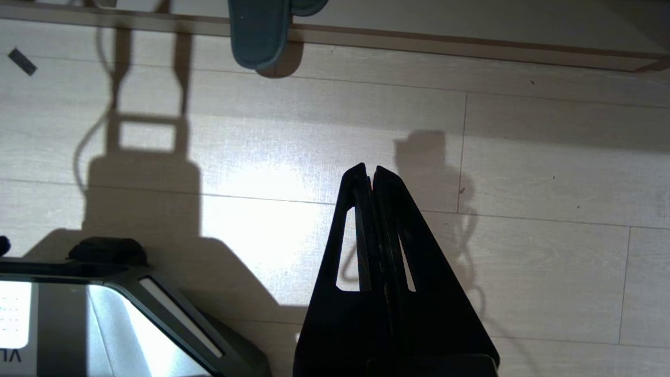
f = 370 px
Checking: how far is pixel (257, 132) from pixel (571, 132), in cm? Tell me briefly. Close to 51.2 cm.
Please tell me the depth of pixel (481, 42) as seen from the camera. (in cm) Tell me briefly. 53.5 cm or so.
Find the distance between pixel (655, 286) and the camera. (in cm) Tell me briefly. It's roughly 60.5 cm from the lens.
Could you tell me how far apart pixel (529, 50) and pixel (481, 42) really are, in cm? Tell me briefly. That's roughly 7.8 cm.
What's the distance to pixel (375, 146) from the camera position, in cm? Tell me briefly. Pixel (375, 146) sits about 60.3 cm away.
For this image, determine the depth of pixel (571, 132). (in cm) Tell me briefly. It's roughly 60.0 cm from the lens.
